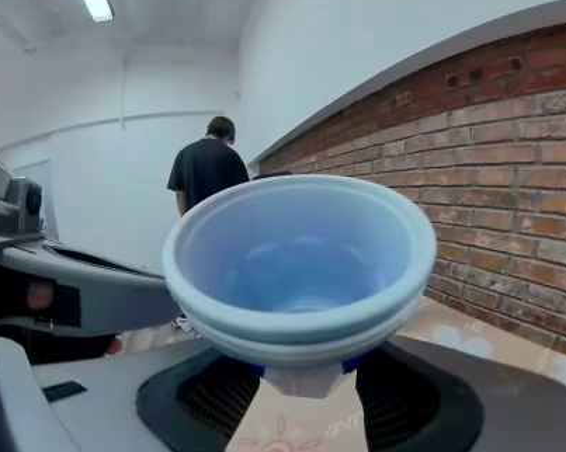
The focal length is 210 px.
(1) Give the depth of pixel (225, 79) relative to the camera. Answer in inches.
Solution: 95.0 in
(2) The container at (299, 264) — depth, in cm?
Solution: 10.0 cm
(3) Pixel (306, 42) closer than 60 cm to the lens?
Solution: no
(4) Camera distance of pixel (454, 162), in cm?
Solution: 49.6 cm
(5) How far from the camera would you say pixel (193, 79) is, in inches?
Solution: 89.7 in
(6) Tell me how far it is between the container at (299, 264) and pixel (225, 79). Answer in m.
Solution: 3.096 m
